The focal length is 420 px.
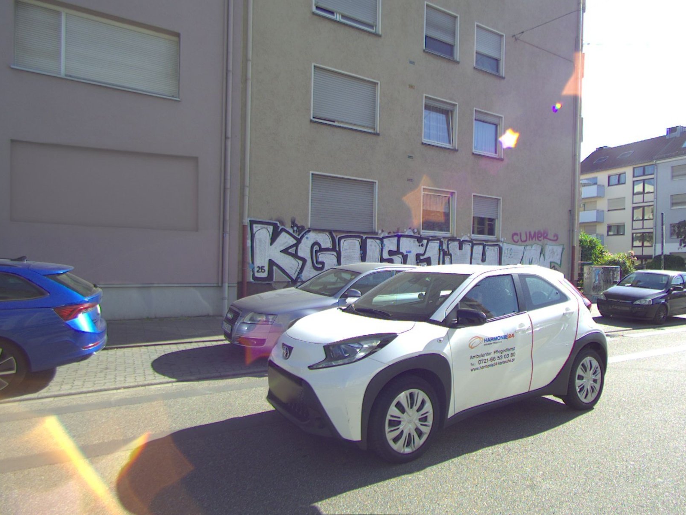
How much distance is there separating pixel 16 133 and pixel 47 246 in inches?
83.3

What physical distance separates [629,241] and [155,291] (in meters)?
50.4

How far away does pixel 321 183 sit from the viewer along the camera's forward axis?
11.5 m

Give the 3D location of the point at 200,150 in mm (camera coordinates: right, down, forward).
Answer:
(-3272, -2368, 9952)

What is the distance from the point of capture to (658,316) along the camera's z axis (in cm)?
1128

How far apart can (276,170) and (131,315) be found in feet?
15.2

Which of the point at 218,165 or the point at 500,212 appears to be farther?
the point at 500,212

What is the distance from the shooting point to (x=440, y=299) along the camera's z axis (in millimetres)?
5381

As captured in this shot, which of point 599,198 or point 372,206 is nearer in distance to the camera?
point 372,206

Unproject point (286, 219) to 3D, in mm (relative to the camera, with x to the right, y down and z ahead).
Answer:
(-1433, -945, 10947)

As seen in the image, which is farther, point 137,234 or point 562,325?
point 137,234

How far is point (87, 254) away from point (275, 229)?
406 cm

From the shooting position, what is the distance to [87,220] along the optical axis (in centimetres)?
893

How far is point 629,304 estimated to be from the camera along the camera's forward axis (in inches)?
443

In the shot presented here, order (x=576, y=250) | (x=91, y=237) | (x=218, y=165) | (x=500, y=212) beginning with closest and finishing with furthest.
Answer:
(x=91, y=237), (x=218, y=165), (x=500, y=212), (x=576, y=250)

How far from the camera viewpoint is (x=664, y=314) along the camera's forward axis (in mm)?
12341

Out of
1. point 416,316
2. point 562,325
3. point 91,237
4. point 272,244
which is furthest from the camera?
point 272,244

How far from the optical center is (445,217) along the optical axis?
13682 mm

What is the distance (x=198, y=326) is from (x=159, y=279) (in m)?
1.77

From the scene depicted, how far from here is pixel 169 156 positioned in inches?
379

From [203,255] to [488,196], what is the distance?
9627 millimetres

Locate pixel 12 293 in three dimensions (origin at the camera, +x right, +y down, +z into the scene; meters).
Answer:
(-3.68, 0.39, 4.91)

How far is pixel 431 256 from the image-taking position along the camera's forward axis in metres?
13.2
